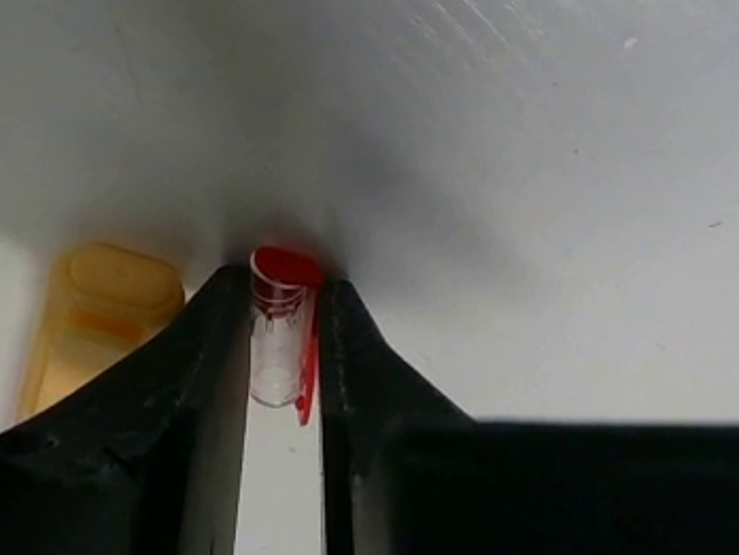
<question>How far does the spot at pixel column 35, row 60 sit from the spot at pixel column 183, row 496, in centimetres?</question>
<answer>7 centimetres</answer>
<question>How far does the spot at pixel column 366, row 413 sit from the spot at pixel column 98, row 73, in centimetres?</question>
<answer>7 centimetres</answer>
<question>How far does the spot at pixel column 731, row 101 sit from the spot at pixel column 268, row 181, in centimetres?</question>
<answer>7 centimetres</answer>
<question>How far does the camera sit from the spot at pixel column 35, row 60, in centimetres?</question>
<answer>11 centimetres</answer>
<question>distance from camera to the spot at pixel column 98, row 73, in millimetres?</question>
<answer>116 millimetres</answer>
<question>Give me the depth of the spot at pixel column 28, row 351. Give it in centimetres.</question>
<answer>16 centimetres</answer>
